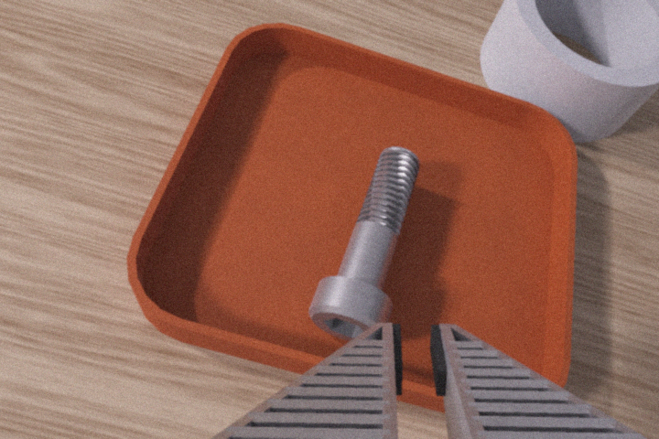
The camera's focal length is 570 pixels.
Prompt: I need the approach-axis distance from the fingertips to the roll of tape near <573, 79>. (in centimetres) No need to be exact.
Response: That'd be 16 centimetres.

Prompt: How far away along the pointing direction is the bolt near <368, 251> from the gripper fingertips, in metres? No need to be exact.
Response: 0.08 metres more.

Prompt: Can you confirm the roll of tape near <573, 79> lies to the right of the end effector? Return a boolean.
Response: True

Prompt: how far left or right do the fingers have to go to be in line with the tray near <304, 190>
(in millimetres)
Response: Estimate: 45 millimetres left.

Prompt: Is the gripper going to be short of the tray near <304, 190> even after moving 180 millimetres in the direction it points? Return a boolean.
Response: False

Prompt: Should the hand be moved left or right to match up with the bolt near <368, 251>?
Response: Left, no doubt.

